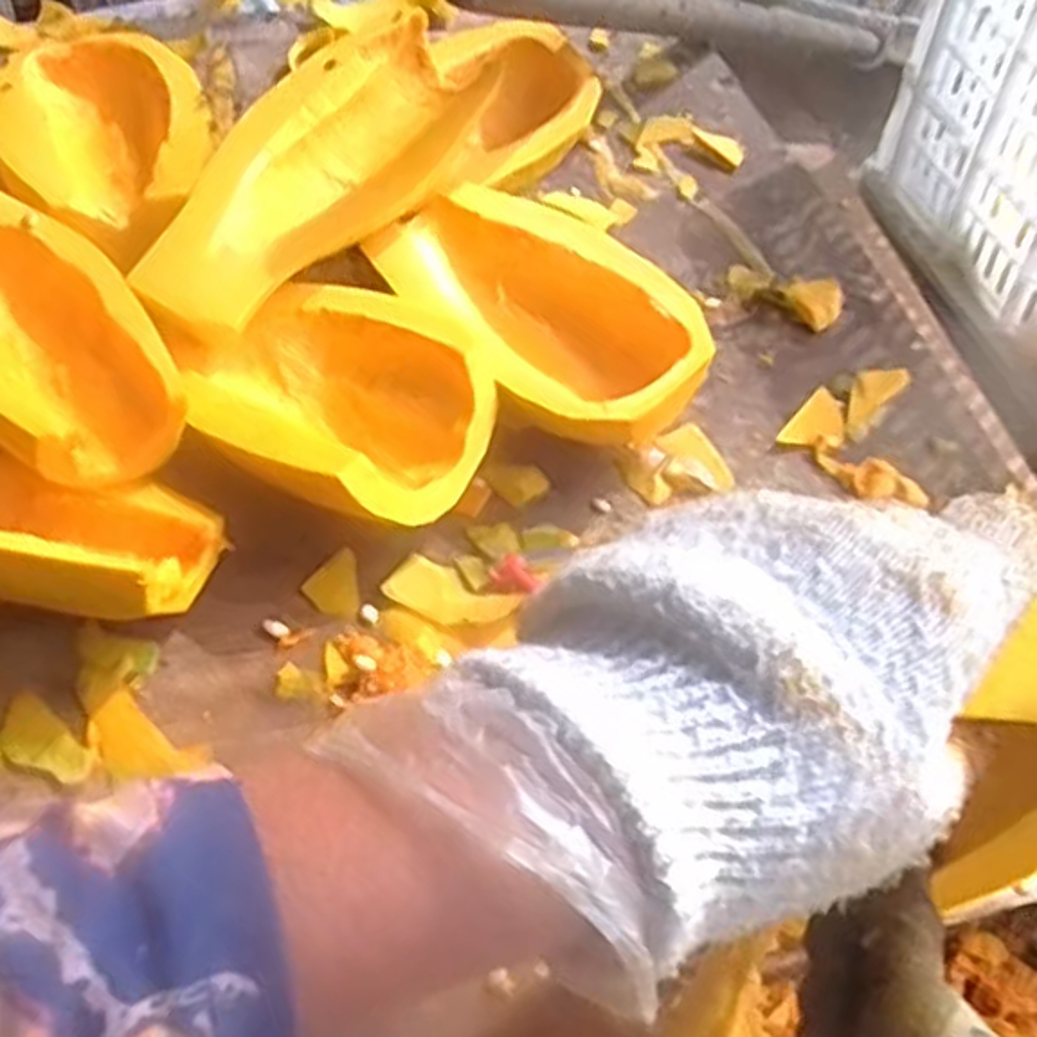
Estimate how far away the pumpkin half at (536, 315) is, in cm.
61.2
